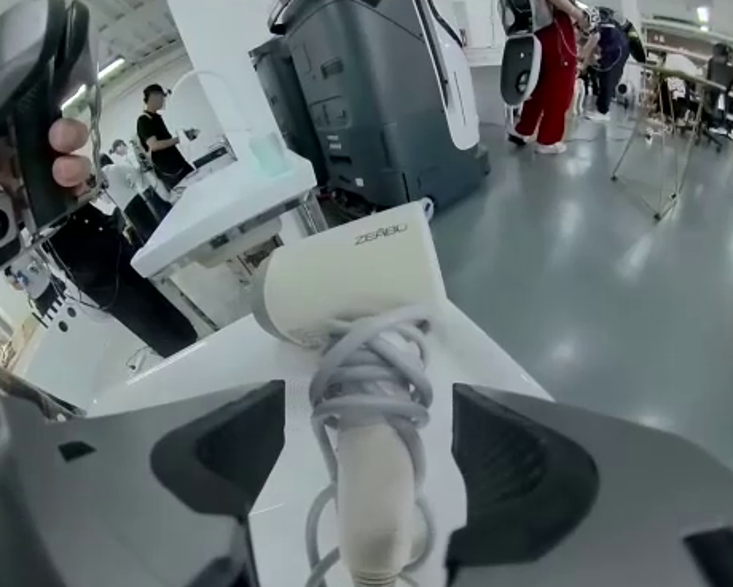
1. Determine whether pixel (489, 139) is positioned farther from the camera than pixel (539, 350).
Yep
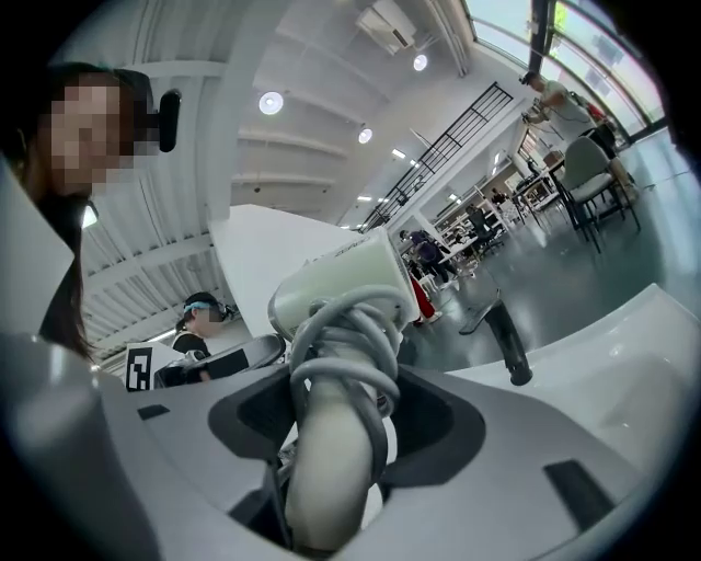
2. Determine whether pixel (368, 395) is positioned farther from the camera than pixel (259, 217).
Nope
